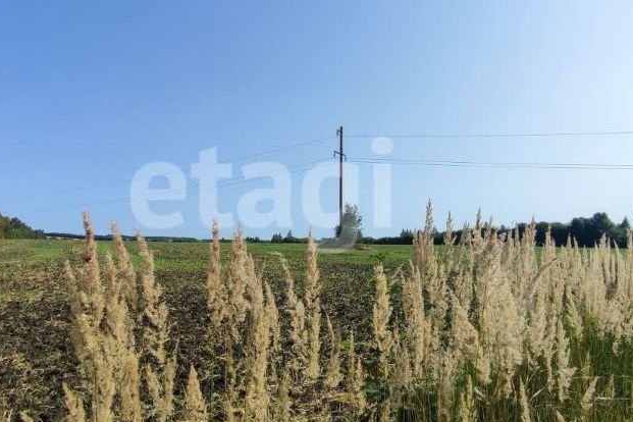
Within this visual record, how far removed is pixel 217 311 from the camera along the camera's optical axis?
8.72 feet

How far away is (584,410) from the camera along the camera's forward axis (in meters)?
2.65

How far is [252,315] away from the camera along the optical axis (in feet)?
8.23

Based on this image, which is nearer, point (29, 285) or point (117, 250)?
point (117, 250)

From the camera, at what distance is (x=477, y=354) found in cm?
253

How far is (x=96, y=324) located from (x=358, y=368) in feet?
3.92

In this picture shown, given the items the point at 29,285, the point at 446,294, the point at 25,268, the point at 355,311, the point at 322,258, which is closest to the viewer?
the point at 446,294

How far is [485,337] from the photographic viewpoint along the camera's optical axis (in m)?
2.85

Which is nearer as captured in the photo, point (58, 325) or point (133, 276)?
point (133, 276)

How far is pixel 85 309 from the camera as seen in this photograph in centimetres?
226

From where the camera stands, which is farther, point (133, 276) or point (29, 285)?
point (29, 285)

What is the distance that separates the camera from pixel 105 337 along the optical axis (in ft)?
7.63

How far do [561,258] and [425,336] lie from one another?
3.50 m

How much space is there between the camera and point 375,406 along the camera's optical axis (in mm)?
3769

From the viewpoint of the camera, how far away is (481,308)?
3.06 meters

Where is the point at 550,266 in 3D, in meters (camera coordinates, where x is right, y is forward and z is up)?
(2.09, 4.79, -0.50)

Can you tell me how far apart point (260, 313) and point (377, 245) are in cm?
3484

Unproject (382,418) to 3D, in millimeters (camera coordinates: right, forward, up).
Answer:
(270, 2179, -874)

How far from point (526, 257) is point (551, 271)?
0.32m

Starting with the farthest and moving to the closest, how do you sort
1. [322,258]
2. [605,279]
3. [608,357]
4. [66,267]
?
1. [322,258]
2. [605,279]
3. [608,357]
4. [66,267]

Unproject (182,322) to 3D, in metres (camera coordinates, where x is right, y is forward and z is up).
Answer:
(-2.05, 7.51, -1.71)

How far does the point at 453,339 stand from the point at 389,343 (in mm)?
901

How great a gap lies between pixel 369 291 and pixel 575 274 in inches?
234
